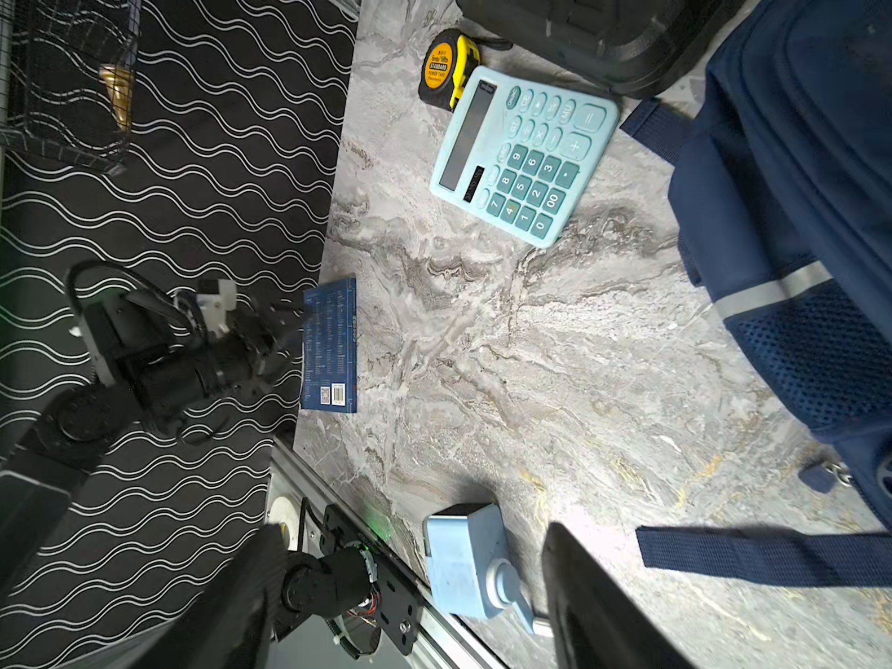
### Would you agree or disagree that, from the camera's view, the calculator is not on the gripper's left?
agree

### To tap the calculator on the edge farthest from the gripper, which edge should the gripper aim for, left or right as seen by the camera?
right

